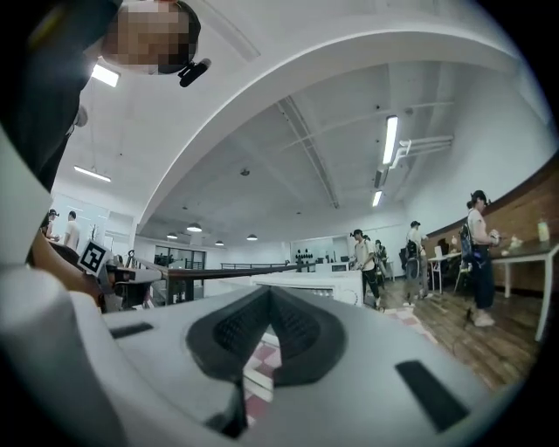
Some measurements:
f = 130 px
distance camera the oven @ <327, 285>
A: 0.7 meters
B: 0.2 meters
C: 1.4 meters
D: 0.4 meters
D
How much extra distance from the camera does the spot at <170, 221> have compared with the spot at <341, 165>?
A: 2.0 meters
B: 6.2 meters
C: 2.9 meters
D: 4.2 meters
C
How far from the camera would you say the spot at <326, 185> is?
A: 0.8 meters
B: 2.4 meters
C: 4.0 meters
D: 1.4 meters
C
